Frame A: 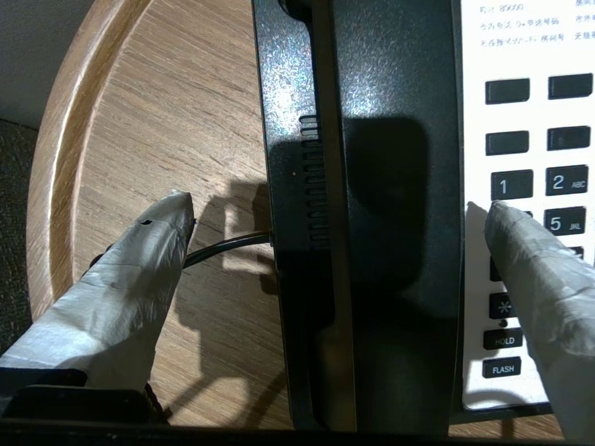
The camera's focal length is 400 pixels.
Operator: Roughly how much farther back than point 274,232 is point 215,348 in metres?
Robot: About 0.03 m.
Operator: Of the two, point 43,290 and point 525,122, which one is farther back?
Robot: Point 43,290.
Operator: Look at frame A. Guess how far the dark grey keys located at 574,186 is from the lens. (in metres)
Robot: About 0.15 m.
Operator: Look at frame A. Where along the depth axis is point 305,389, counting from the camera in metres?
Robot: About 0.17 m.
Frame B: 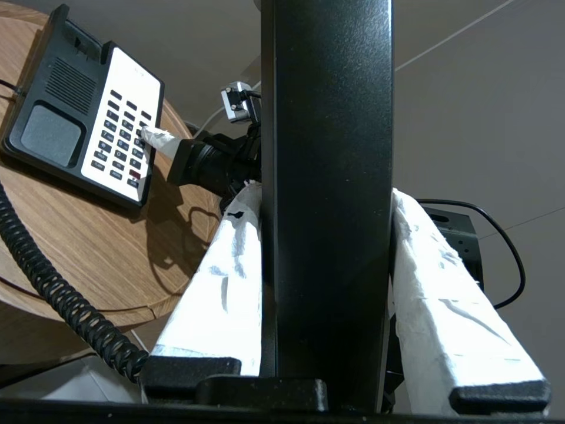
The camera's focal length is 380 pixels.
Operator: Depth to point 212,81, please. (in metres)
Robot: About 0.90 m.
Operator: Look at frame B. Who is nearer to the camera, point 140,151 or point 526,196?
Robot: Point 140,151.
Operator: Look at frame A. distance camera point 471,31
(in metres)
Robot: About 0.14 m.
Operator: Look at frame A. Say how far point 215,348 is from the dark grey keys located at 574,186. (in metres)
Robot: About 0.17 m.
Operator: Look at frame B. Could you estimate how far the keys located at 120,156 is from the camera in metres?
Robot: About 0.46 m.
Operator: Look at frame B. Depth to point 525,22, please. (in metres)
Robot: About 0.91 m.
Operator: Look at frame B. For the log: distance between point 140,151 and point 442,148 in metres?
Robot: About 0.80 m.
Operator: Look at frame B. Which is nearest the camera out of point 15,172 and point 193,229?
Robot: Point 15,172.
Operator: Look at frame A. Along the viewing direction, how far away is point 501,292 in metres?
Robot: About 0.15 m.
